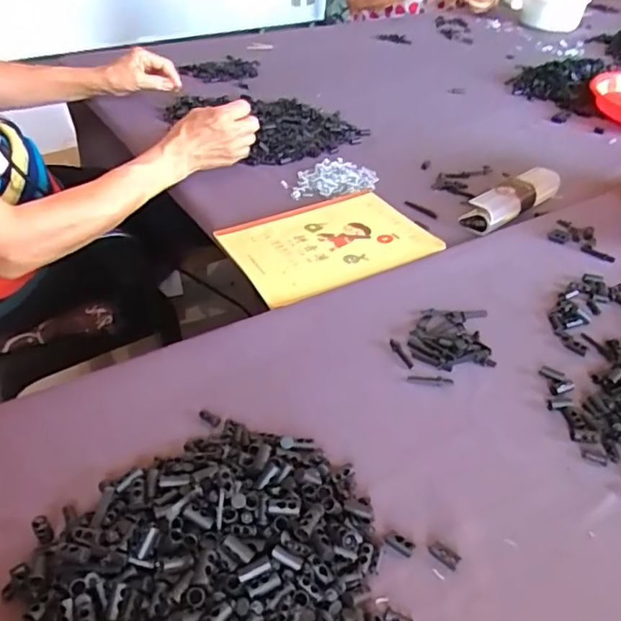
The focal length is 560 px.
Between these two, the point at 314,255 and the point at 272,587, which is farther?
the point at 314,255

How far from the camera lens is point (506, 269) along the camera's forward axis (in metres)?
0.583

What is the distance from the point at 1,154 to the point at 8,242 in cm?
16.9

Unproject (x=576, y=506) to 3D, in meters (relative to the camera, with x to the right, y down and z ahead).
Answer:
(0.179, 0.132, 0.375)

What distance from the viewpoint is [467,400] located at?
43.9cm

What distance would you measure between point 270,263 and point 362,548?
1.018ft

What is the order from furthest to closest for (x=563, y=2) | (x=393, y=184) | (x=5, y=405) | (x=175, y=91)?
1. (x=563, y=2)
2. (x=175, y=91)
3. (x=393, y=184)
4. (x=5, y=405)

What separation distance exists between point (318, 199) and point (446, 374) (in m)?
0.337

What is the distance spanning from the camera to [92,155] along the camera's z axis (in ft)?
3.778

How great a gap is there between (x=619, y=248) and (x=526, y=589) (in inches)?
17.22

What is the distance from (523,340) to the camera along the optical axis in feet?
1.647

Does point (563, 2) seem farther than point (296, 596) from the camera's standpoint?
Yes

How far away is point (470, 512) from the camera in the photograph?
0.366m

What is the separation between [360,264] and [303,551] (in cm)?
33.5

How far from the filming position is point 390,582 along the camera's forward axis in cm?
32.9

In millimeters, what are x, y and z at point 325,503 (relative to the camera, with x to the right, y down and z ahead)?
(9, 117, 341)

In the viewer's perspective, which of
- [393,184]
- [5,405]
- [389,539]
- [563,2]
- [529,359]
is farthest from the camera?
[563,2]

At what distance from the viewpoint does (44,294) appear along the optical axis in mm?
730

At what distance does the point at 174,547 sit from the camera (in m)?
0.315

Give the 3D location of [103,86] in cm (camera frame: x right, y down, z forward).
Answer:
(-32.1, -34.8, 86.7)

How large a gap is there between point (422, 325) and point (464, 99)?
70.8 cm

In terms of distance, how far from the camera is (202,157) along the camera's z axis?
699mm

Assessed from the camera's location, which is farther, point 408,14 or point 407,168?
point 408,14
